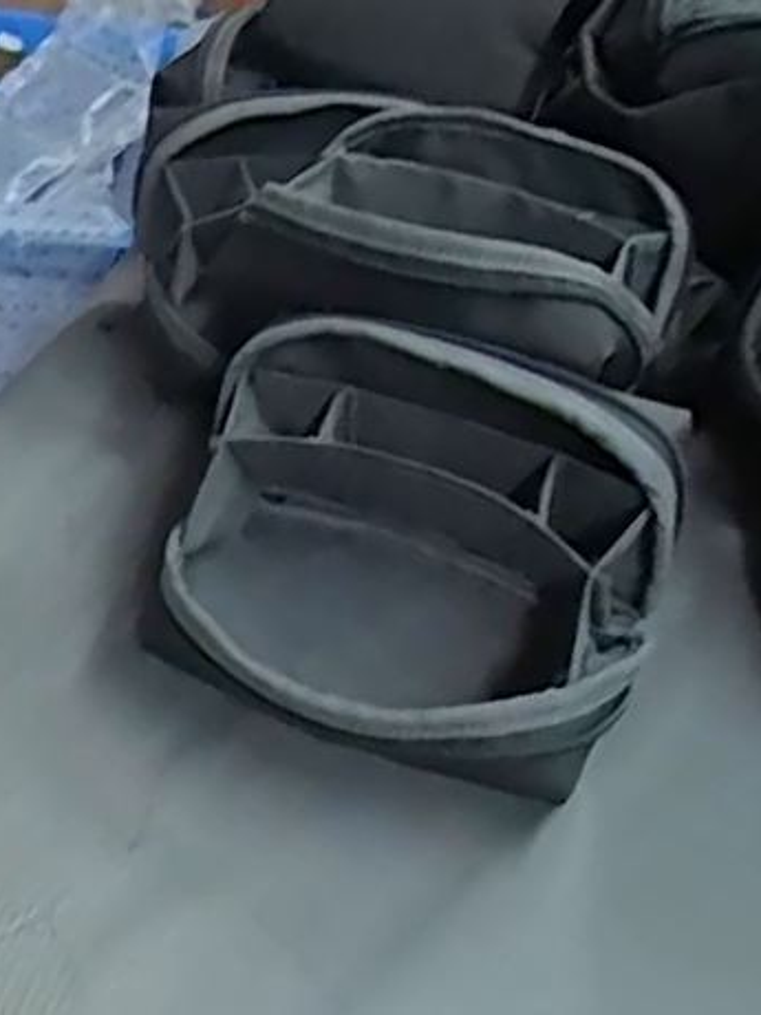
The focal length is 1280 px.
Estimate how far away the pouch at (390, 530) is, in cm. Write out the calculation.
Endpoints: (193, 499), (647, 648)
True span ≈ 16.4 cm
Span in the image = sqrt((647 - 193)^2 + (648 - 499)^2) = 478 px
Depth = focal length * true span / span in the image = 1280 * 16.4 / 478 = 43.9 cm
